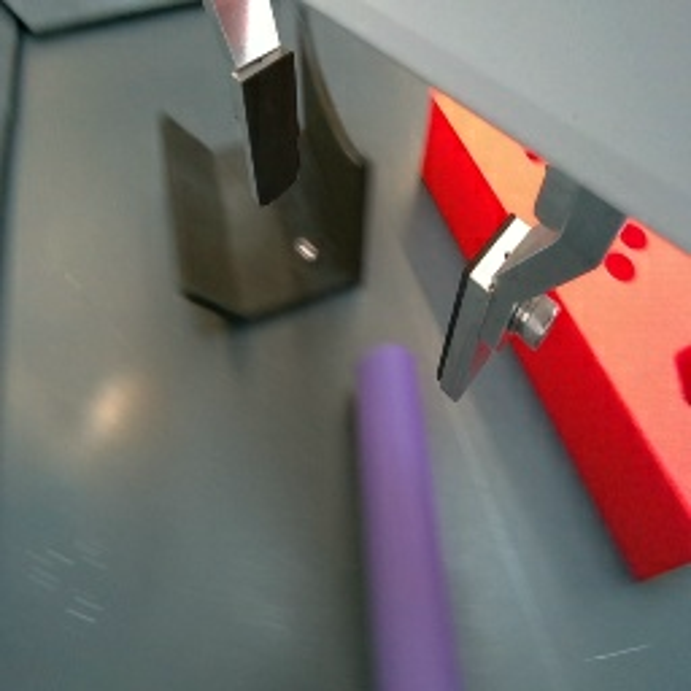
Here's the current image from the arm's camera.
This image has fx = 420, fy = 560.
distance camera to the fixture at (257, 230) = 0.278 m
